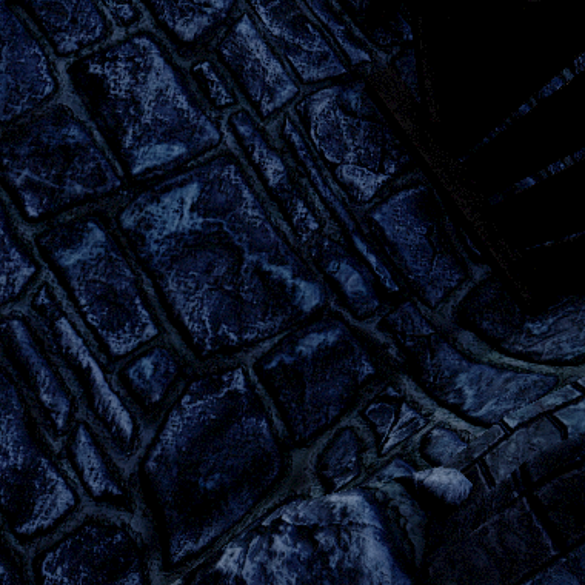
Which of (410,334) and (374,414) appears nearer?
(374,414)

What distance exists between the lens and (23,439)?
9.24ft

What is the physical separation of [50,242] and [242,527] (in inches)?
73.9

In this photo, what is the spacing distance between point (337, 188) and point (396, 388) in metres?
1.22

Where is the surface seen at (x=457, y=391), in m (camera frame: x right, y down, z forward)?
(0.76, 0.44, 2.30)

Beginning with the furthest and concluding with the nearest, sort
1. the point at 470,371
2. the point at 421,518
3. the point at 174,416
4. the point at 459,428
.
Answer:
the point at 174,416, the point at 470,371, the point at 459,428, the point at 421,518

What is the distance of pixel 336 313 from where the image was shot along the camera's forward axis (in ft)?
9.65

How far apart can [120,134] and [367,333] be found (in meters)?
1.91

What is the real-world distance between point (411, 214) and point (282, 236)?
0.81 metres

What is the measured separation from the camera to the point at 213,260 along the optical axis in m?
2.92

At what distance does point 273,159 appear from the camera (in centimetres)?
298

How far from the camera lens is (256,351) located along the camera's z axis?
2.91 metres

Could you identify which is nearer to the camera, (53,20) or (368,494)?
(368,494)

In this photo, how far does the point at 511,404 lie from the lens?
185 cm

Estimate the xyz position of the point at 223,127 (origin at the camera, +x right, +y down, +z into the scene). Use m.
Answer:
(-0.42, -1.04, 2.97)

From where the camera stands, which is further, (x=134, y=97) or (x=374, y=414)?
(x=134, y=97)

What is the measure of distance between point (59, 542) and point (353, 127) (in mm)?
2875

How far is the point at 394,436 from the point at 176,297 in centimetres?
143

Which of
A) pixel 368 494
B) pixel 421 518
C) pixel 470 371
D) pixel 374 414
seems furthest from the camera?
pixel 374 414

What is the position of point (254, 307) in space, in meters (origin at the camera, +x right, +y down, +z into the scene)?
(-0.22, 0.07, 2.92)

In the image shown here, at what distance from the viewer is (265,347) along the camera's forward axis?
291cm

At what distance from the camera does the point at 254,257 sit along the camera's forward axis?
2937 millimetres

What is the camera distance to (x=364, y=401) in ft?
9.05
